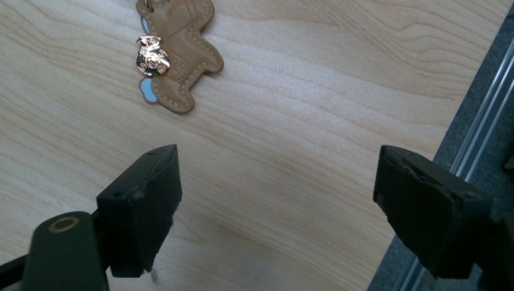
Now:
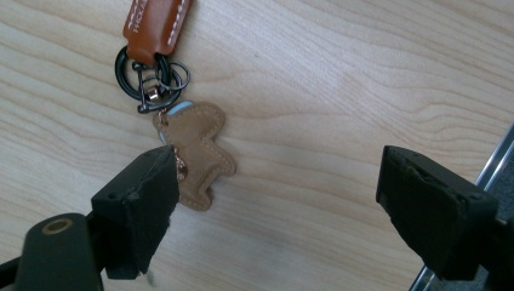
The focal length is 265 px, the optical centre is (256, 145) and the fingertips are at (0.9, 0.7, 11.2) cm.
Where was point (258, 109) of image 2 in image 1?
[249, 10]
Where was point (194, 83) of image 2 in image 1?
out of view
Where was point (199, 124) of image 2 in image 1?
[187, 12]
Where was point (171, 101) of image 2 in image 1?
out of view
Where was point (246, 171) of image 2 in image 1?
[232, 74]
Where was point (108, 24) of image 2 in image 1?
out of view
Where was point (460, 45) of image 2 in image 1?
out of view
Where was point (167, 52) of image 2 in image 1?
out of view
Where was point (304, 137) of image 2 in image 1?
[294, 43]
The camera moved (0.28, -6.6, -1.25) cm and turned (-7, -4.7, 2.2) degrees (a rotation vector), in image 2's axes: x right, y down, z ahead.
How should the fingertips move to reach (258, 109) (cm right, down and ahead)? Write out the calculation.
Match in image 1: (249, 10)
Lens distortion: small
With the camera's turn undone = (249, 10) rotated by (7, 4.7, -2.2) degrees = (265, -34)
Disparity in y = -34 − 109 = -143 px
Pixels from centre = -34 − 145 = -179 px
Depth = (focal length × move down − pixels from centre × move ahead) / disparity = (265 × (-6.6) − (-179) × (-1.25)) / (-143) = (-1749 − 223.75) / (-143) = -1972.75 / (-143) = 13.8 cm
Right of the camera = (x − centre x) × depth / focal length = (258 − 256) × 13.8 / 265 = 0.1 cm
Down from the camera = (y − centre y) × depth / focal length = (109 − 145) × 13.8 / 265 = -1.9 cm
Offset = (right, down, depth) − fingertips = (0.1, -1.9, 13.8) − (0.9, 0.7, 11.2) = (-0.8, -2.6, 2.6) cm
Would the fingertips close on that exact spot? no
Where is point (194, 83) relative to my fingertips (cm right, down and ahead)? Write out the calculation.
Match in image 1: out of view, so can't triangulate
Estimated depth ≈ 13.2 cm
Right of the camera = (x − centre x) × depth / focal length = (194 − 256) × 13.2 / 265 = -3.1 cm
Down from the camera = (y − centre y) × depth / focal length = (83 − 145) × 13.2 / 265 = -3.1 cm
Offset = (right, down, depth) − fingertips = (-3.1, -3.1, 13.2) − (0.9, 0.7, 11.2) = (-4.0, -3.8, 2.0) cm
Would the fingertips close on that exact spot? no
